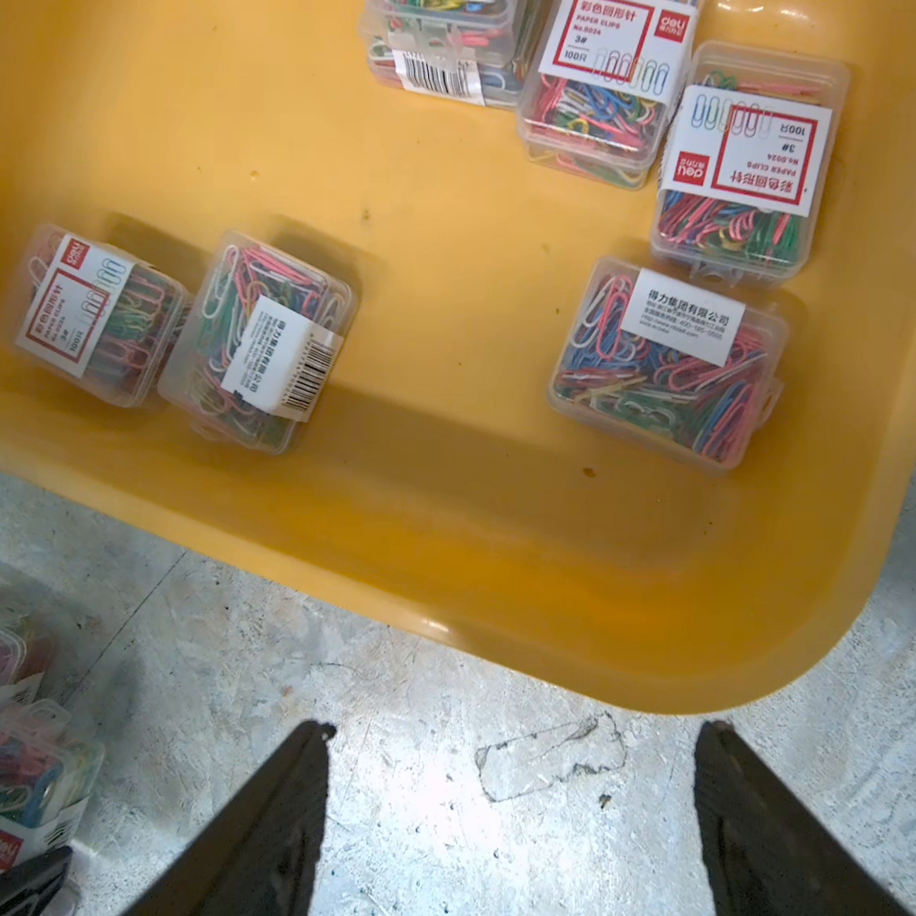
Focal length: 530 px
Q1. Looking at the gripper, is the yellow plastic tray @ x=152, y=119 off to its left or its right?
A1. left

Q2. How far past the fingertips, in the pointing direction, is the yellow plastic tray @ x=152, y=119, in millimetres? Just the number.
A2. 212

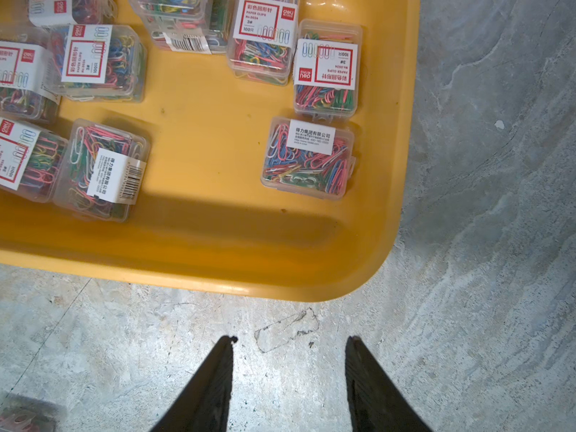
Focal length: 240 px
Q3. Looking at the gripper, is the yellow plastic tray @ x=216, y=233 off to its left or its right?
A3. left

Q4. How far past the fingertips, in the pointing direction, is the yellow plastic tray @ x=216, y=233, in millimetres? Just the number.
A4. 120

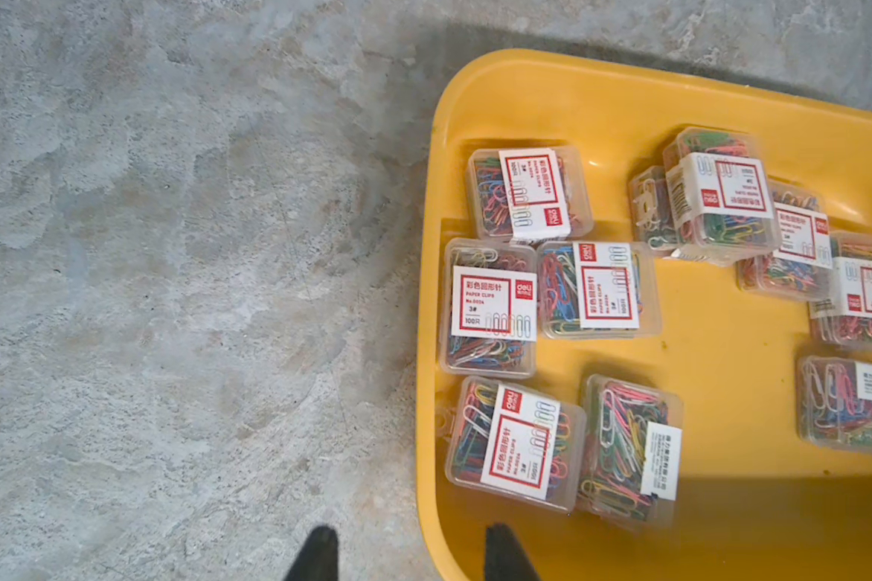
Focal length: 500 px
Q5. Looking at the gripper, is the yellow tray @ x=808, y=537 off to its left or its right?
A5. right

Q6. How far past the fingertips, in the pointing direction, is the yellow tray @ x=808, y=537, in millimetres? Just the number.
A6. 140

